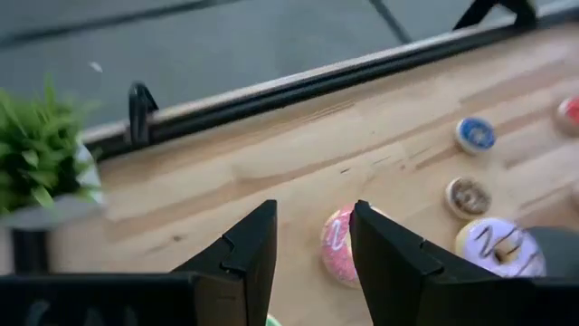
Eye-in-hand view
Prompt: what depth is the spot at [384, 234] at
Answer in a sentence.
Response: From where the picture was taken, the spot at [384, 234] is about 76mm away.

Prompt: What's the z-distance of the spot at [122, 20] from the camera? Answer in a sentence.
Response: Seen from the camera, the spot at [122, 20] lies at a depth of 1232mm.

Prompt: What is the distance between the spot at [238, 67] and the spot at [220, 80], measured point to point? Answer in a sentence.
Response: The vector from the spot at [238, 67] to the spot at [220, 80] has a length of 95mm.

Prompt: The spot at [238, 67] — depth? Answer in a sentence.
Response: The camera is separated from the spot at [238, 67] by 1168mm.

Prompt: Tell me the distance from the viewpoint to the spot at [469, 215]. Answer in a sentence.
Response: The spot at [469, 215] appears at a camera distance of 337mm.

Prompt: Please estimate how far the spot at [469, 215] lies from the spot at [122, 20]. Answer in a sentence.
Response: The vector from the spot at [469, 215] to the spot at [122, 20] has a length of 1454mm.

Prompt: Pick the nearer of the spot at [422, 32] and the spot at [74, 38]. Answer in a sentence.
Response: Comparing the spot at [422, 32] with the spot at [74, 38], the nearer to the camera is the spot at [74, 38].

